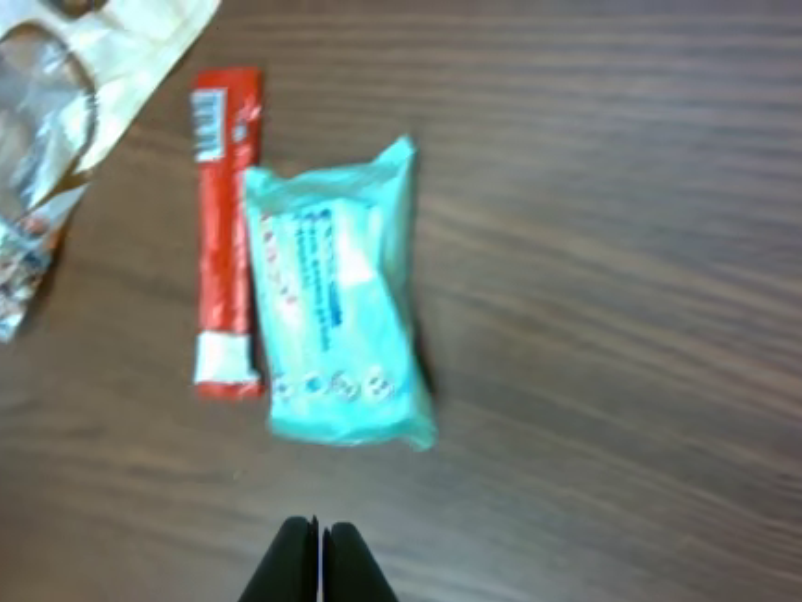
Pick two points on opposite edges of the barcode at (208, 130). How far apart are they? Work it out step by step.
Real size ≈ 3.3 cm
Opposite edges: (208, 89), (208, 160)
Size in pixels = 160 - 89 = 71 px
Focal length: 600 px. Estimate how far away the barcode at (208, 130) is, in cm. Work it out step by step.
Distance from the camera = focal length * real size / size in pixels = 600 * 3.3 / 71 = 27.9 cm
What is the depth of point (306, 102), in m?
0.28
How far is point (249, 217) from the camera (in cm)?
26.5
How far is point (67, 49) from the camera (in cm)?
28.0
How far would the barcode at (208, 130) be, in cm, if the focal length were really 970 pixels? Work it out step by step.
Distance from the camera = focal length * real size / size in pixels = 970 * 3.3 / 71 = 45.1 cm
